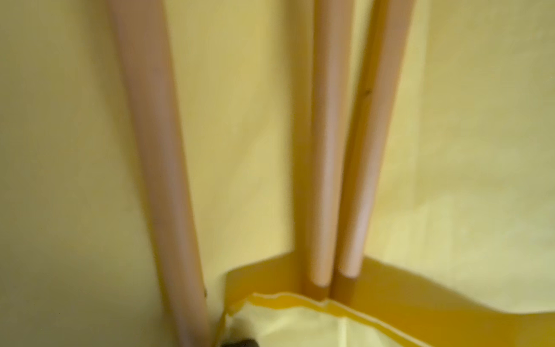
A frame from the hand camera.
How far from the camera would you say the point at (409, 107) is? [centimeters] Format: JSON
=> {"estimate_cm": 8.2}
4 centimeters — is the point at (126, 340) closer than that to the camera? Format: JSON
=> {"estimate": false}
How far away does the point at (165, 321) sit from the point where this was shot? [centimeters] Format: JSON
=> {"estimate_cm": 7.3}
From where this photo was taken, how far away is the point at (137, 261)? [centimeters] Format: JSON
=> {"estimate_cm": 6.3}
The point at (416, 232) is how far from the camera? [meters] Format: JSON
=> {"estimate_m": 0.096}
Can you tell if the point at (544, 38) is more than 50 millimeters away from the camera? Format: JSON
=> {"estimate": true}
